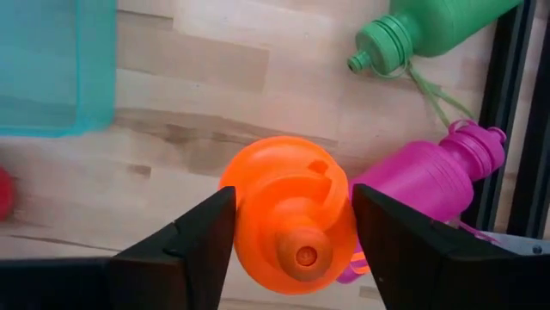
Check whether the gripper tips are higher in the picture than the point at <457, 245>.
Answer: yes
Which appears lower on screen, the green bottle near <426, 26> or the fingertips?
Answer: the fingertips
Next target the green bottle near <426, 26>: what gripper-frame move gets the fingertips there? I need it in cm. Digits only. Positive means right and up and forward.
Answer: +11.5, +7.5, +15.3
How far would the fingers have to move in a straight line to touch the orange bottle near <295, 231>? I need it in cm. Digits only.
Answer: 2.0
